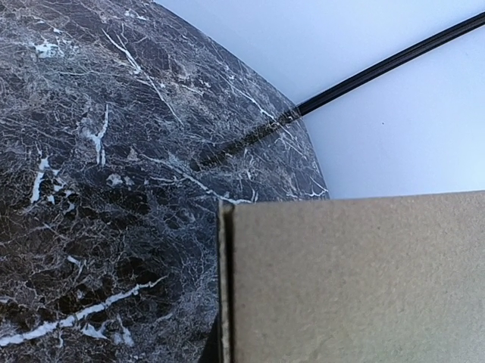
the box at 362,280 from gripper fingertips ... 6.0cm.
